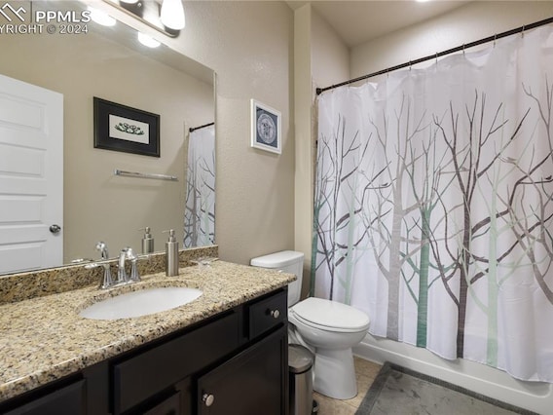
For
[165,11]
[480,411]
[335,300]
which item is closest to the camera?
[165,11]

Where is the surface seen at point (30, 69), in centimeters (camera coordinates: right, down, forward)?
(-82, -46, 90)

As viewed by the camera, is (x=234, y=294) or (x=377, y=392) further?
(x=377, y=392)

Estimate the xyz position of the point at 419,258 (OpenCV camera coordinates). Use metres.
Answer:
(0.90, 0.32, 1.66)

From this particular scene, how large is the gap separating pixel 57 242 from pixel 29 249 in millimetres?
76

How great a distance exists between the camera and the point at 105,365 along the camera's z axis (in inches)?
23.2

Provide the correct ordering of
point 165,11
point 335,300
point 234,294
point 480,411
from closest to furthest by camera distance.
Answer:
1. point 234,294
2. point 165,11
3. point 480,411
4. point 335,300

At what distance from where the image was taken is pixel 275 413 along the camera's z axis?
1.08 meters

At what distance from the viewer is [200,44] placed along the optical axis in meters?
1.41

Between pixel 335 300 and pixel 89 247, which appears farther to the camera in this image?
pixel 335 300

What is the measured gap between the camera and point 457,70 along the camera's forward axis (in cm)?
155

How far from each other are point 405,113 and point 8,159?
1952 mm

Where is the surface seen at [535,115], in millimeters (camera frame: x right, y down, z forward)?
(1335, -474, 1339)

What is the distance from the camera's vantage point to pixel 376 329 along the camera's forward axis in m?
1.82

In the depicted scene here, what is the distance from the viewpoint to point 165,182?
50.5 inches

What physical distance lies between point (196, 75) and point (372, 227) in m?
1.44

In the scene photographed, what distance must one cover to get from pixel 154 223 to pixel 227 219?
0.43 m

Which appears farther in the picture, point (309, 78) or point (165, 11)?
point (309, 78)

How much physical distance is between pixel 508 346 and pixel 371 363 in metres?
0.85

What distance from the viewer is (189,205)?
1.38m

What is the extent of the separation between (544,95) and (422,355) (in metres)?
1.66

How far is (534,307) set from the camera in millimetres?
1356

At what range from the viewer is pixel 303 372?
4.31 ft
